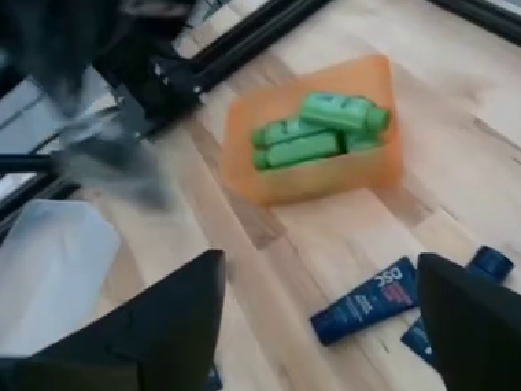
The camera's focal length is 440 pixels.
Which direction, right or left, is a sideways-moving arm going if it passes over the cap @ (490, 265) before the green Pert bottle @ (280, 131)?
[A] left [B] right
A
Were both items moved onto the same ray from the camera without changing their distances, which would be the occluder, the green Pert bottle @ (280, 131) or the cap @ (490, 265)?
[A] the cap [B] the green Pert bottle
A
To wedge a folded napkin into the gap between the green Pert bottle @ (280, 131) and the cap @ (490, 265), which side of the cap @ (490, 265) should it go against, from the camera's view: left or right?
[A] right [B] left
B
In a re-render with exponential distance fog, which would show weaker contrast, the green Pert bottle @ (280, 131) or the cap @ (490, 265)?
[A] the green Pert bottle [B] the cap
A
